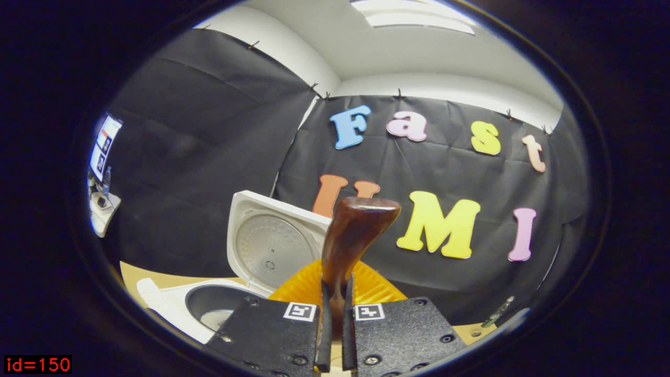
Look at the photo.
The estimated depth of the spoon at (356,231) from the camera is eight centimetres.
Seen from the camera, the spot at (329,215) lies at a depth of eighty-seven centimetres.
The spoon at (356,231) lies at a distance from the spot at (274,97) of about one hundred twenty-eight centimetres.
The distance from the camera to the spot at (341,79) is two hundred twenty-four centimetres.
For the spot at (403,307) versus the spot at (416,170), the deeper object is the spot at (416,170).
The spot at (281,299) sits eight centimetres from the camera.
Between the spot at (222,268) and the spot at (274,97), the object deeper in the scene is the spot at (274,97).
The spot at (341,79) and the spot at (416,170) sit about two hundred fifty-two centimetres from each other.
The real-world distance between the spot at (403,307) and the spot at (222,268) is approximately one hundred three centimetres.
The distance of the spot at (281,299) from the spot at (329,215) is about seventy-nine centimetres.
